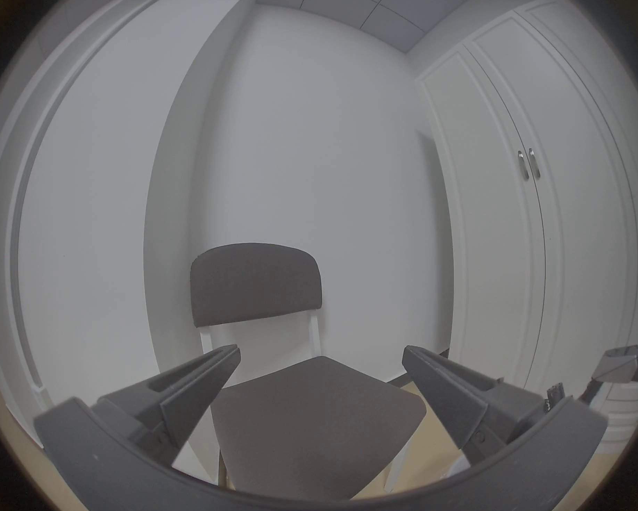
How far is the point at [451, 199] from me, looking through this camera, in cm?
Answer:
69.3
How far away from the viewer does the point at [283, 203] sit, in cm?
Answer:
65.4
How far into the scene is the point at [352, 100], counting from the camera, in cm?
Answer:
81.0
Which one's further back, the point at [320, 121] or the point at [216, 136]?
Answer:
point at [320, 121]
